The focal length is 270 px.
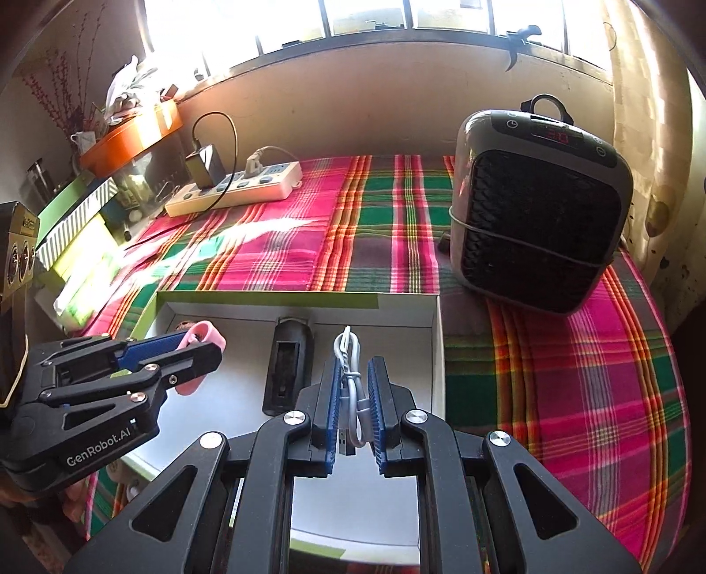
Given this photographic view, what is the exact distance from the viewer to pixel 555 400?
131 mm

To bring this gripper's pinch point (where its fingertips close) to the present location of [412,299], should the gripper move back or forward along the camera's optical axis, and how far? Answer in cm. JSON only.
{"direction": "forward", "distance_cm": 3.2}

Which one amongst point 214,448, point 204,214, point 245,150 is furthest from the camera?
point 245,150

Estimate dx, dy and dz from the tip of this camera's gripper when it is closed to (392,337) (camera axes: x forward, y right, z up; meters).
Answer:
(0.052, 0.027, 0.009)

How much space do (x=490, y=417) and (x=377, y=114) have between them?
47.4cm

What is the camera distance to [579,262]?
0.388 ft

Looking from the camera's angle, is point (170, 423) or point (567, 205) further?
point (170, 423)

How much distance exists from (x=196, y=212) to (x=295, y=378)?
37.1 centimetres

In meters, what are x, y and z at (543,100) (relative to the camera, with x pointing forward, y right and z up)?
(0.278, 0.325, 0.329)

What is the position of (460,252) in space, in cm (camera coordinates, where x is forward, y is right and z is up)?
(17.3, 7.4, 3.0)

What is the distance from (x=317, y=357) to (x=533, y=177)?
173mm

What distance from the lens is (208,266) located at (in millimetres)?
271

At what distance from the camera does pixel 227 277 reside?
25.3cm

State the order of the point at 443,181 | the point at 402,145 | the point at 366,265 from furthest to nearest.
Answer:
the point at 402,145 > the point at 443,181 > the point at 366,265

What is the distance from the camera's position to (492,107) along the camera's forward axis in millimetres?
329

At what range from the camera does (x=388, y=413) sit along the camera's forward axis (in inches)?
3.13

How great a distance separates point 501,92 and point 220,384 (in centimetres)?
54.3

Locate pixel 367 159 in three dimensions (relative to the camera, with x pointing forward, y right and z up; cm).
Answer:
(39.2, 2.6, 21.7)

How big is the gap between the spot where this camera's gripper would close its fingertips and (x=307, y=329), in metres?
0.057

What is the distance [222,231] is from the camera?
1.026 feet

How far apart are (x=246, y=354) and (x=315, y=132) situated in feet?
1.436

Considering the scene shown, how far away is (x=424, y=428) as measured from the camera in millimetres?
73

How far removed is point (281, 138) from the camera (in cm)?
46.4

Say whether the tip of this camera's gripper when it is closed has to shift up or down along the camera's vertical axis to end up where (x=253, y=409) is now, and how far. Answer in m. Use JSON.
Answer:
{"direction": "down", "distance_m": 0.039}

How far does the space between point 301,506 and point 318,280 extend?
0.173m

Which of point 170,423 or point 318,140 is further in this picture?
point 318,140

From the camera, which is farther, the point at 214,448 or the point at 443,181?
the point at 443,181
